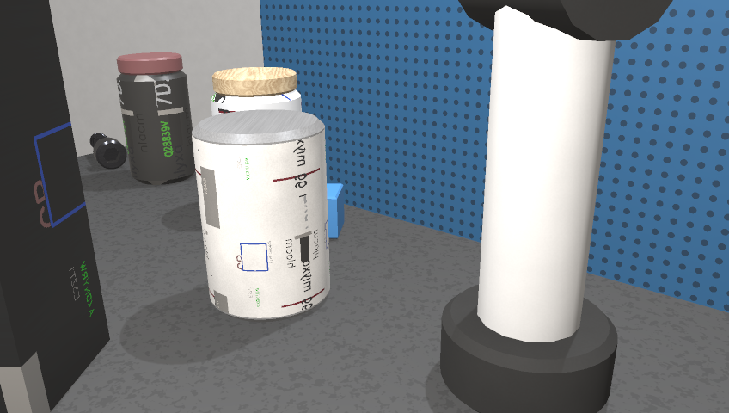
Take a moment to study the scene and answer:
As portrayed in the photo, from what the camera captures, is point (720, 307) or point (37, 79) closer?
point (37, 79)

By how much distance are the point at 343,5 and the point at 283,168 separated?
506mm

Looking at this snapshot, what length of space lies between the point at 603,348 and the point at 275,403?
148 mm

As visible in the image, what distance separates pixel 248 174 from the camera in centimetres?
31.2

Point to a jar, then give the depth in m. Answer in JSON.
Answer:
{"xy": [156, 117], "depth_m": 0.565}

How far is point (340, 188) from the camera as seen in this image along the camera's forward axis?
0.470m

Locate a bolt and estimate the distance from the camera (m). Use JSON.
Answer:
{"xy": [107, 151], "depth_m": 0.645}

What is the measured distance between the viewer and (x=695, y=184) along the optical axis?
1.815 ft

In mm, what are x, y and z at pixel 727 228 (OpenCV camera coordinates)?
(328, 20, 545)

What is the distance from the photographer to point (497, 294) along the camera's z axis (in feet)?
0.864

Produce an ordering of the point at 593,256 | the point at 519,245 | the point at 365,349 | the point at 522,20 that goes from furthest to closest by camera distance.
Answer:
the point at 593,256
the point at 365,349
the point at 519,245
the point at 522,20

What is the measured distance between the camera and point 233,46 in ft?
11.512

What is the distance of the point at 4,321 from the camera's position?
24.5cm

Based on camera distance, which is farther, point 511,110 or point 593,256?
point 593,256

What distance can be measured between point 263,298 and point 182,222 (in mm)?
188

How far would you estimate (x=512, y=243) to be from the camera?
0.821ft

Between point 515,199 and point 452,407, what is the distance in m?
0.101

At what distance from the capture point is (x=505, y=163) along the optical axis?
24.4 centimetres

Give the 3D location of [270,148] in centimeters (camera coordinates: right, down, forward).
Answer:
(-4.8, -3.0, 30.9)
